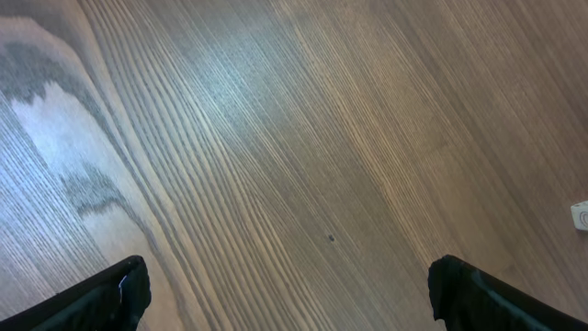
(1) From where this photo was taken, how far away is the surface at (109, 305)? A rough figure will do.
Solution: 76 mm
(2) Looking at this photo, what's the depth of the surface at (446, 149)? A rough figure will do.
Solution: 346 mm
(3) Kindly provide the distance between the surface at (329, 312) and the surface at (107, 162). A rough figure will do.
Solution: 269 mm
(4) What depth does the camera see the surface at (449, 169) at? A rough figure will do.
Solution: 345 mm
